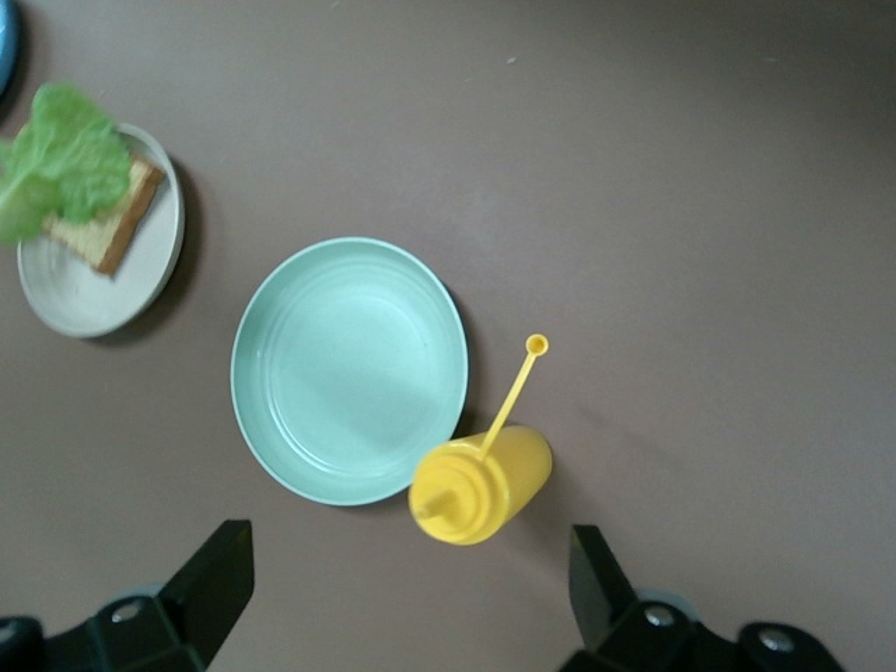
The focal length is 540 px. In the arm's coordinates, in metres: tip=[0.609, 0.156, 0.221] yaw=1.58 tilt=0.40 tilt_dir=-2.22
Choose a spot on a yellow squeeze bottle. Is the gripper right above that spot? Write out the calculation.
Yellow squeeze bottle: at (473, 482)
Spot straight below the gripper: (479, 496)
Gap right in the image ≈ -0.003 m
Gap up in the image ≈ 0.006 m
Image right, in the arm's axes = (cos(yaw), sin(yaw)) = (cos(1.58), sin(1.58)) = (-0.009, 1.000)
Image up, in the arm's axes = (-sin(yaw), cos(yaw)) = (-1.000, -0.009)
Move = gap right × image right + gap up × image up = -0.003 × (-0.009, 1.000) + 0.006 × (-1.000, -0.009) = (-0.006, -0.003) m
Target = tip + move = (0.609, 0.156) + (-0.006, -0.003) = (0.603, 0.153) m
Length of the move = √((-0.006)² + (-0.003)²) = 0.007 m
Lined up (within 0.02 m)? 0.007 < 0.02, so yes
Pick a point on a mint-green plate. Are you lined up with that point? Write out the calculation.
Mint-green plate: at (350, 363)
Spot straight below the gripper: (479, 496)
Gap right in the image ≈ -0.142 m
Gap up in the image ≈ 0.073 m
Image right, in the arm's axes = (cos(yaw), sin(yaw)) = (cos(1.58), sin(1.58)) = (-0.009, 1.000)
Image up, in the arm's axes = (-sin(yaw), cos(yaw)) = (-1.000, -0.009)
Move = gap right × image right + gap up × image up = -0.142 × (-0.009, 1.000) + 0.073 × (-1.000, -0.009) = (-0.072, -0.143) m
Target = tip + move = (0.609, 0.156) + (-0.072, -0.143) = (0.537, 0.013) m
Length of the move = √((-0.072)² + (-0.143)²) = 0.160 m
Lined up (within 0.02 m)? 0.160 ≥ 0.02, so no
